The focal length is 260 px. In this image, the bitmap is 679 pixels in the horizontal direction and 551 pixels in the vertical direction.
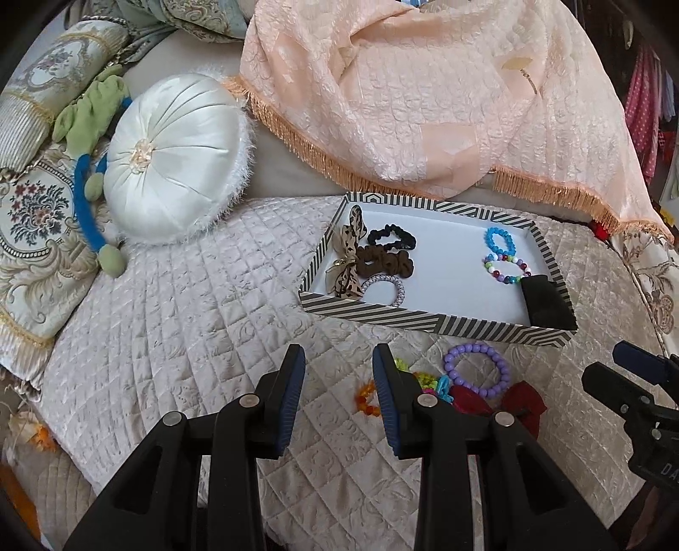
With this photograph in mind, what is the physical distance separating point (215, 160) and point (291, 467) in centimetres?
44.6

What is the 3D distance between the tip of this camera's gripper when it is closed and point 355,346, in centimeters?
13.9

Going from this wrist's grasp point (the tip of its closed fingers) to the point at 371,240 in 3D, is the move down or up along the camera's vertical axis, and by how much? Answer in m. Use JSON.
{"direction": "up", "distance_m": 0.097}

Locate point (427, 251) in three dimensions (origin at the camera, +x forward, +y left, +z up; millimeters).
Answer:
(354, -123, 46)

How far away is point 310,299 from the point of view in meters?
0.28

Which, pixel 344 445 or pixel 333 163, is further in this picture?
pixel 333 163

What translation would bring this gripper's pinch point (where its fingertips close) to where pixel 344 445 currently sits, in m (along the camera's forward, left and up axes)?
(0.062, -0.004, -0.103)

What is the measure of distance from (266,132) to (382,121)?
0.23 m

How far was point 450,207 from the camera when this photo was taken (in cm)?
38.5

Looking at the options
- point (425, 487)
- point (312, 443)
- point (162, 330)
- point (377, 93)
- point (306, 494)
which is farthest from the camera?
point (377, 93)

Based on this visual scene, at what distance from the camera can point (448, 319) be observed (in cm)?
24.0

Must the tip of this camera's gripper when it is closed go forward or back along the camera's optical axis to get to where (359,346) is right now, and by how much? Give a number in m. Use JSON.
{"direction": "forward", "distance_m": 0.134}

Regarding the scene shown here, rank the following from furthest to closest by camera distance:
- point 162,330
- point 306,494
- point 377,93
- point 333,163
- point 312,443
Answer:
point 333,163 → point 377,93 → point 162,330 → point 312,443 → point 306,494

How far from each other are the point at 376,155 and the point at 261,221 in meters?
0.23

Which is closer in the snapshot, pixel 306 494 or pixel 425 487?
pixel 425 487

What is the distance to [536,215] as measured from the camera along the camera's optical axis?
42.7 cm

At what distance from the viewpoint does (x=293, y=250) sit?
1.263ft

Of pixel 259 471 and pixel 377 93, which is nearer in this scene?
pixel 259 471

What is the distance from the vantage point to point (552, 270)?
11.09 inches

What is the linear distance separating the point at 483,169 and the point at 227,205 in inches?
18.01

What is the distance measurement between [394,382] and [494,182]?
1.558 ft

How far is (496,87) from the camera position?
0.31 metres

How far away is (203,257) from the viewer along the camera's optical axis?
39.2 centimetres

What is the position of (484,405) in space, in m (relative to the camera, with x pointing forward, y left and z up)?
(0.190, -0.129, -0.108)

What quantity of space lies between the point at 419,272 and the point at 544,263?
20.6 cm

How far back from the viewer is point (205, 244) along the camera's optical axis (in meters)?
0.42

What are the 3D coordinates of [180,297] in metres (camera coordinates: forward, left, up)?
(0.331, 0.234, -0.019)
